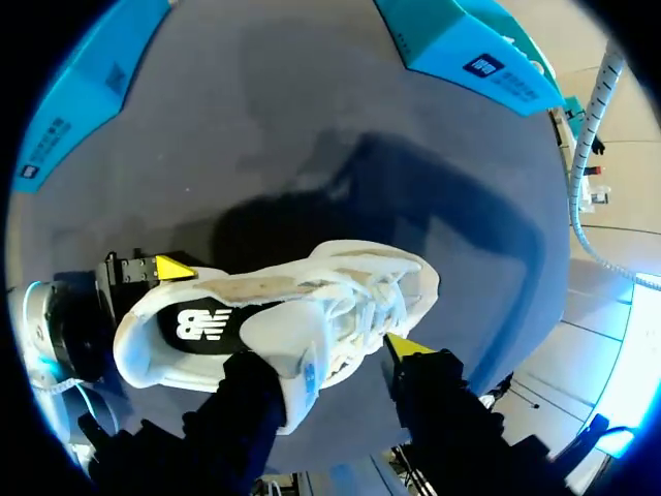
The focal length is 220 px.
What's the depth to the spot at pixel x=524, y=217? About 31.6 centimeters
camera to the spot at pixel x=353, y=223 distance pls About 22.2 centimeters
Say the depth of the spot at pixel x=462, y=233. About 26.6 centimeters
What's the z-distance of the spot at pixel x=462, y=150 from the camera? About 25.5 centimeters
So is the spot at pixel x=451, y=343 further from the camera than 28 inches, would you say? No
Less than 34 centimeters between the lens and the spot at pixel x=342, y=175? Yes
